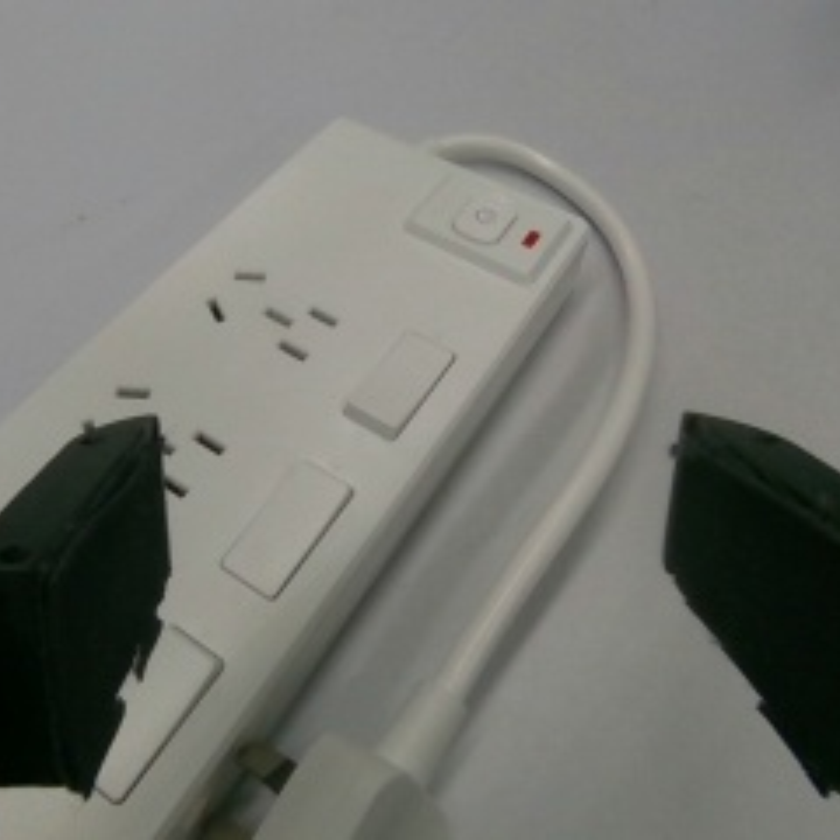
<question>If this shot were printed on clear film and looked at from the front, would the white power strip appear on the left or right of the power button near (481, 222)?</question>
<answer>Left</answer>
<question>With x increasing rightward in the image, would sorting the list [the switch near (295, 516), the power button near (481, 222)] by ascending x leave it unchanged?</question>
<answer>Yes</answer>
